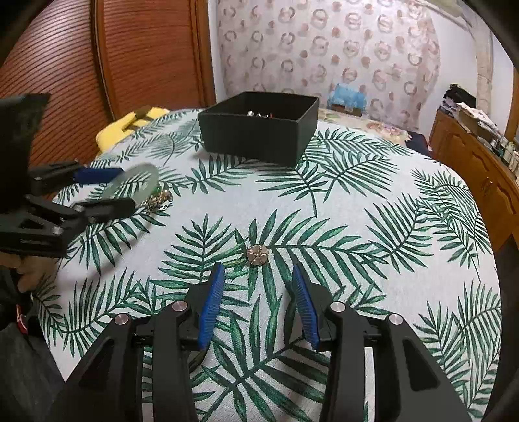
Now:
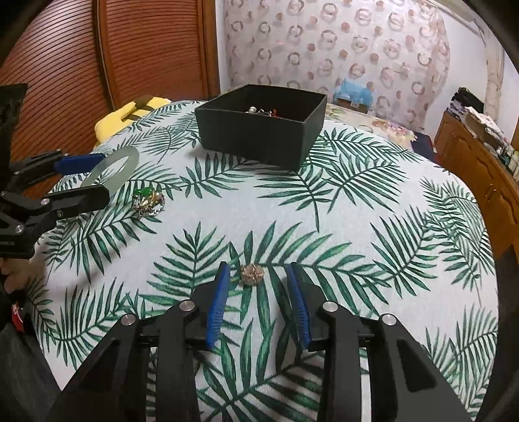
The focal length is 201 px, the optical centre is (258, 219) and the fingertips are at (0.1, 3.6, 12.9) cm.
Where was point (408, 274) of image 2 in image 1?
[403, 252]
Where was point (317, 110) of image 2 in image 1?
[310, 111]
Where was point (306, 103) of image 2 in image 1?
[300, 106]
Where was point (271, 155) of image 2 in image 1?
[270, 154]
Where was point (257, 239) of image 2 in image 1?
[260, 225]
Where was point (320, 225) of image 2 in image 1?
[317, 211]
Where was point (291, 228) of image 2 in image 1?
[291, 215]
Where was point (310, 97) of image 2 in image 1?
[304, 101]
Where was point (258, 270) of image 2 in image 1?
[263, 251]
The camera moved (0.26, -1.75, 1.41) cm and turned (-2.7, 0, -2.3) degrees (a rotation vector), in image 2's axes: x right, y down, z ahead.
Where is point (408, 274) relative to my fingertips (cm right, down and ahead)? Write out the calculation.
In image 1: (403, 252)
Lens distortion: too large to triangulate
Depth by eye ≈ 12.4 cm
Right of the camera ≈ 12.1 cm
Down from the camera ≈ 4.4 cm
From the fingertips = (right, down, depth) - fingertips = (12.1, 4.4, 12.4) - (0.1, 3.6, 12.9) = (12.0, 0.8, -0.5) cm
Would the fingertips close on that exact spot? no
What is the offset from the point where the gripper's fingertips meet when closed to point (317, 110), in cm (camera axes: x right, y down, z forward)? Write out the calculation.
In image 1: (310, 111)
Lens distortion: too large to triangulate
Depth by eye ≈ 18.8 cm
Right of the camera ≈ 6.3 cm
Down from the camera ≈ -11.8 cm
From the fingertips = (right, down, depth) - fingertips = (6.3, -11.8, 18.8) - (0.1, 3.6, 12.9) = (6.2, -15.4, 5.9) cm
Would the fingertips close on that exact spot? no
